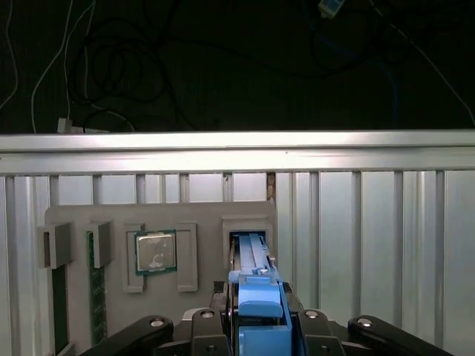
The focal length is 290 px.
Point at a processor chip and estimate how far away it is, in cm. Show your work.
Pixel: (156, 254)
Opposite edges: (155, 232), (156, 272)
Span in pixels = sqrt((156 - 155)**2 + (272 - 232)**2) = 40 px
Real span ~ 3.5 cm
Distance = focal length * real span / span in pixels = 290 * 3.5 / 40 = 25.4 cm
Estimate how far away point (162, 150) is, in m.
0.270
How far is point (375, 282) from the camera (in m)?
0.277
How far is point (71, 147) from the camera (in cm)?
26.6
